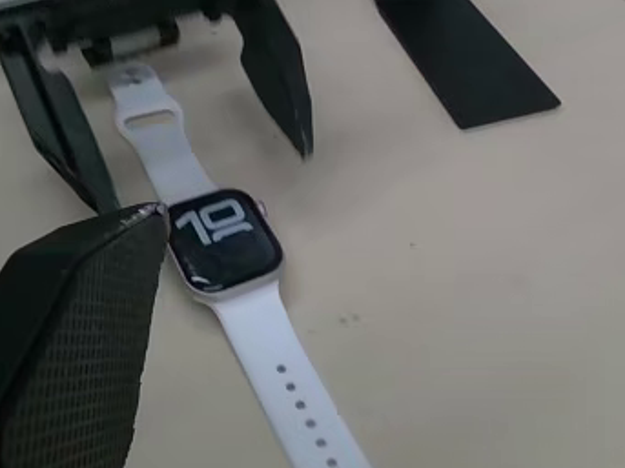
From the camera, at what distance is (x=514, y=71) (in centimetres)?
33.2

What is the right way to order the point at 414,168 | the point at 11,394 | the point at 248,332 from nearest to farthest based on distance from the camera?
the point at 11,394 → the point at 248,332 → the point at 414,168

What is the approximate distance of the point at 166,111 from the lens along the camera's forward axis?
0.935 feet

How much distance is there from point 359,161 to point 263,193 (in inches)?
1.69

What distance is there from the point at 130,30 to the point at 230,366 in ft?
0.422

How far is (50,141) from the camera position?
0.229 meters

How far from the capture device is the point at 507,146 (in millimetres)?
302

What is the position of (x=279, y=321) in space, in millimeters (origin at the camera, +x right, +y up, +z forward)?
(-11, -28, 236)

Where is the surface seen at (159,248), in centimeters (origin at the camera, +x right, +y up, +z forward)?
(-2.2, -0.2, 10.3)

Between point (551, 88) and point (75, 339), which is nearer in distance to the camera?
point (75, 339)

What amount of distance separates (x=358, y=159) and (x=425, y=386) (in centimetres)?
9.7

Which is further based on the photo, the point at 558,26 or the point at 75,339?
the point at 558,26

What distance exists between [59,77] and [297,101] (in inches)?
3.23

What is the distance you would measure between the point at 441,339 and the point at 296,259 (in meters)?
0.056

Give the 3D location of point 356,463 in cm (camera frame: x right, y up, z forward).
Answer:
(1.2, -6.5, 21.3)

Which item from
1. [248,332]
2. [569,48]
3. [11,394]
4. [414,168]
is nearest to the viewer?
[11,394]

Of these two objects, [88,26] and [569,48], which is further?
[569,48]

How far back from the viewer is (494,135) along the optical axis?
305mm

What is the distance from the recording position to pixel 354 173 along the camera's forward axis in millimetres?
279

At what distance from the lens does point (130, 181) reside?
0.263 m

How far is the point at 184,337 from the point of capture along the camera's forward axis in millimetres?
231

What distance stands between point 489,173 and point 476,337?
3.06 inches

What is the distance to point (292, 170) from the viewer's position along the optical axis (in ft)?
0.905
